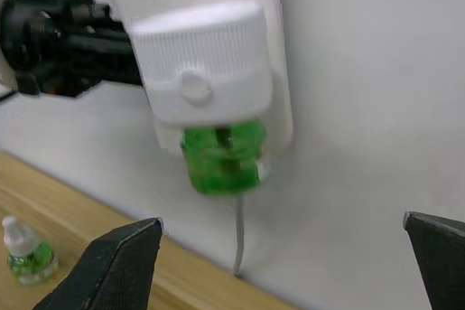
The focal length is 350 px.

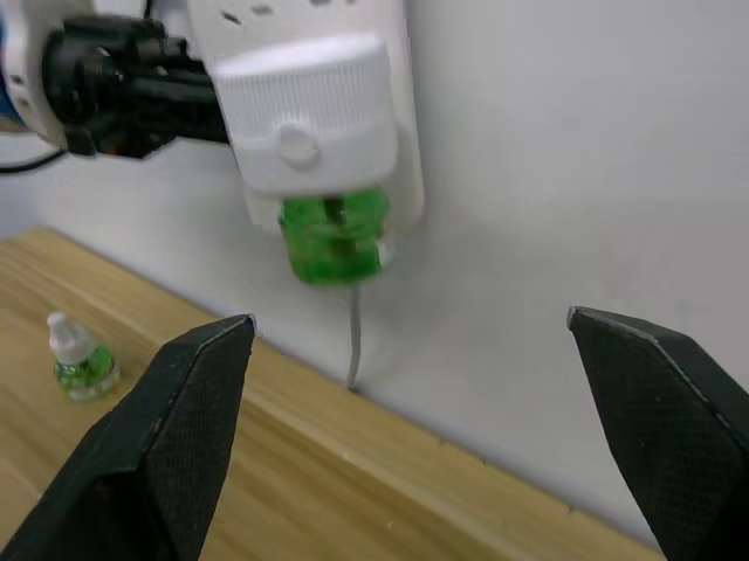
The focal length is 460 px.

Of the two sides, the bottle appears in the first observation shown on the left.
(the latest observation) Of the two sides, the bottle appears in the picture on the left.
